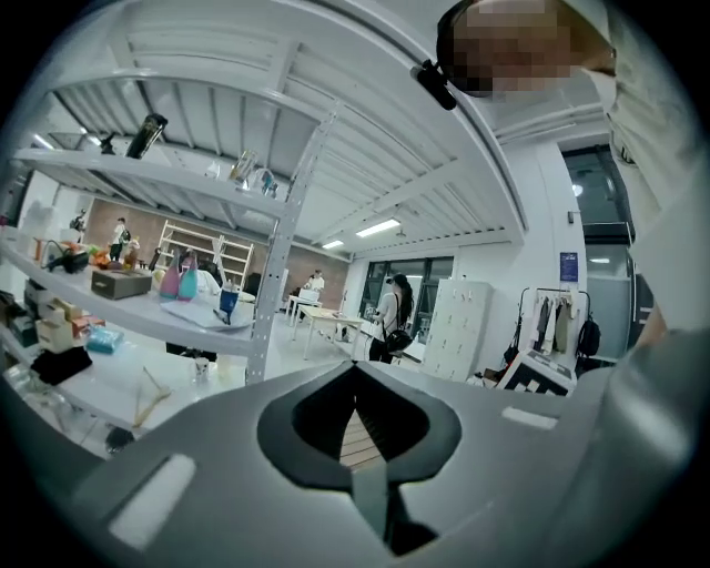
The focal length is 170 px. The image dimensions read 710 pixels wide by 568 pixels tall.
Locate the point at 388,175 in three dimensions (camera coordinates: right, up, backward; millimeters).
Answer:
(481, 1478, -2094)

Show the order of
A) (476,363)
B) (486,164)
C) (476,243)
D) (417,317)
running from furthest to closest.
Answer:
(417,317) > (476,243) > (476,363) > (486,164)

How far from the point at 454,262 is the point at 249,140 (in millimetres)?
3841

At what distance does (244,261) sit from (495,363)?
667.1 cm

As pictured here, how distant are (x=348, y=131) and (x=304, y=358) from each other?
3219 millimetres

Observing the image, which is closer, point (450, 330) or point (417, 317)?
point (450, 330)

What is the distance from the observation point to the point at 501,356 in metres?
2.123

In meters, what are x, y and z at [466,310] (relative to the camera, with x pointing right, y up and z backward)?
(1.892, -0.486, -2.507)

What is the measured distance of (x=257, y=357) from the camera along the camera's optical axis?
0.437 meters

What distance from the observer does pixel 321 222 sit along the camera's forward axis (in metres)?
4.225

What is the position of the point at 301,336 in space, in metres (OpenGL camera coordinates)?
(-1.212, -1.264, -3.621)

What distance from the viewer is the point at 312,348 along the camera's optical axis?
3107mm

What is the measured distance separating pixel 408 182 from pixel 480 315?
233.3cm

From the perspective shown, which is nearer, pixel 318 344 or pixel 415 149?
pixel 415 149

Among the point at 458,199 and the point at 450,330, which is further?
the point at 450,330

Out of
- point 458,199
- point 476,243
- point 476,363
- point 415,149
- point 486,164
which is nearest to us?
point 486,164

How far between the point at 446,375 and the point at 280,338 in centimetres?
320.7

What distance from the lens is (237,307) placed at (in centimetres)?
70.5

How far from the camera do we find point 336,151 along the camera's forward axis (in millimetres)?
1805

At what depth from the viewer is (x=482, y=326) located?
7.580ft

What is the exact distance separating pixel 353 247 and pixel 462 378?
4704 millimetres

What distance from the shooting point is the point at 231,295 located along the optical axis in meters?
0.600

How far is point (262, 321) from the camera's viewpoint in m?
0.443
